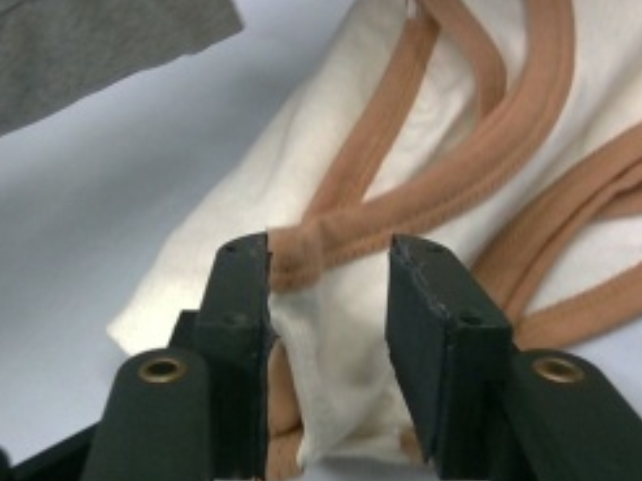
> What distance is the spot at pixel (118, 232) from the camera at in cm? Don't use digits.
Twenty centimetres.
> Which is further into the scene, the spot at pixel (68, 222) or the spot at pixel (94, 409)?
The spot at pixel (68, 222).
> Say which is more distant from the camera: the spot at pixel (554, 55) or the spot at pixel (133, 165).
The spot at pixel (133, 165).
